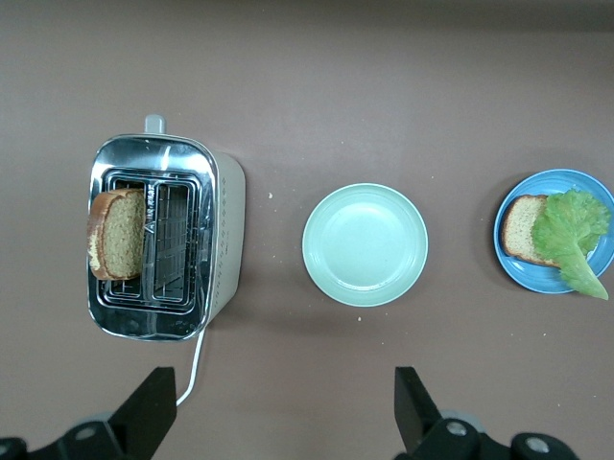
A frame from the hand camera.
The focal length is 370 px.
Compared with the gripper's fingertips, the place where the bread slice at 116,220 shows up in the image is higher.
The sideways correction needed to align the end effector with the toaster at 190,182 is 12.8 cm left.
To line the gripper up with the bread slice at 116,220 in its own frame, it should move 20.5 cm left and 5.5 cm up.
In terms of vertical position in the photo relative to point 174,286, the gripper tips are further down.
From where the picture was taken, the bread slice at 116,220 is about 41.0 cm away.
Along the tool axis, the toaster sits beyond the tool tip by 27.2 cm.
